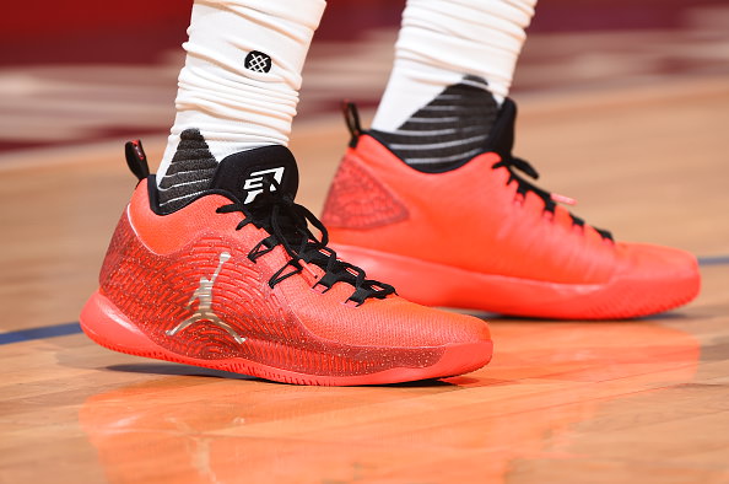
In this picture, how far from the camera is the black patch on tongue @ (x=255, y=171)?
67.7 in
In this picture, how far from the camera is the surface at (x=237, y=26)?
66.9 in
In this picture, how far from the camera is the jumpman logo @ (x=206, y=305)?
67.7 in
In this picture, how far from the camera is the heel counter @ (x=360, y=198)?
76.5 in
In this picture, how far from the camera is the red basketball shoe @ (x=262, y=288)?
67.1 in
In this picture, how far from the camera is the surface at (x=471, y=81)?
76.9 in
